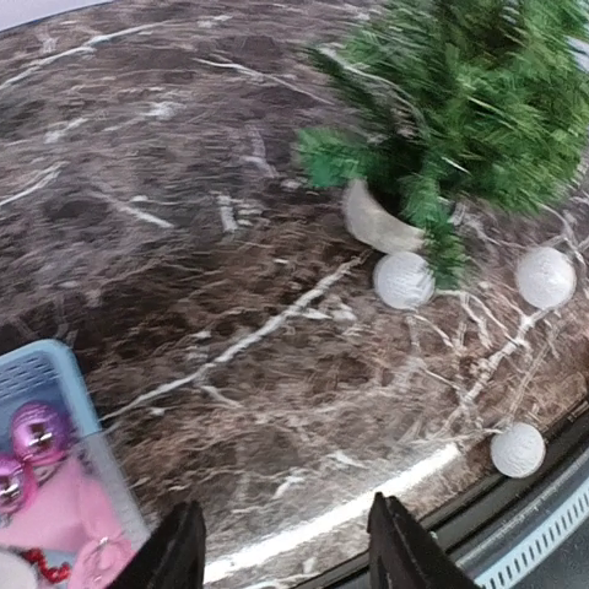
[request] Is the white pot at (371, 226) hovering to the left of the claw?
[a] Yes [b] No
[reply] [b] No
[request] in the photo, which way should the gripper shift sideways to get out of the way of the white ball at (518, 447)?
[a] right [b] left
[reply] [b] left
[request] Is a 10cm forward movement of the gripper going to overshoot the white pot at (371, 226) with the fingertips?
[a] No [b] Yes
[reply] [a] No
[request] in the picture, is the white ball down or up relative to the white pot at (371, 226)?
[a] down [b] up
[reply] [a] down
